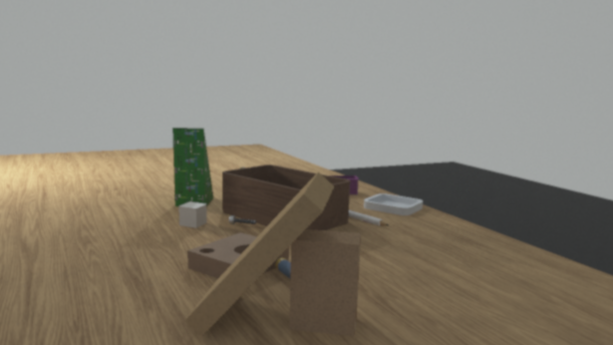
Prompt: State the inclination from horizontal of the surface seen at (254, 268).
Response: Approximately 90°.

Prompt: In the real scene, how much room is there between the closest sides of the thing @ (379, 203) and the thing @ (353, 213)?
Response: Approximately 6.9 cm.

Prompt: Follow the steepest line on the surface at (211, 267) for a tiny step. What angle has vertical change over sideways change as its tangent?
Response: Approximately 90°.

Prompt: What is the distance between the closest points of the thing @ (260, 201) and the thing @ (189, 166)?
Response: Approximately 4.4 cm.

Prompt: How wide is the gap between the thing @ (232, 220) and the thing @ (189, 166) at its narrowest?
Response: Approximately 12.3 cm.

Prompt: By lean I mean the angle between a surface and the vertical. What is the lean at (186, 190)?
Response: Approximately 0°.

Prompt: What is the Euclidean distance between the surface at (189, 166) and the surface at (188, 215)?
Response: Approximately 15.5 cm.

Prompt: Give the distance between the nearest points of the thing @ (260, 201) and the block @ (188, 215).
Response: Approximately 6.8 cm.

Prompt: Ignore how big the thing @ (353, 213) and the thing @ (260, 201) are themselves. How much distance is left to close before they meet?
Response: Approximately 1.9 cm.

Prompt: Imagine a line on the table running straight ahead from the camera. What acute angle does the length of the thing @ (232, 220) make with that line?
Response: Approximately 75°.

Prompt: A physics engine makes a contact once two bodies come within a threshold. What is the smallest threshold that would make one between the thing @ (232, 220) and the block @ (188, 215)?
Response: Approximately 4.3 cm.

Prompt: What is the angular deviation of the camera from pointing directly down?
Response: Approximately 79°.

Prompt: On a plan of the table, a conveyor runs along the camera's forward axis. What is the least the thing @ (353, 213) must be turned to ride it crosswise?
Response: Approximately 48°.

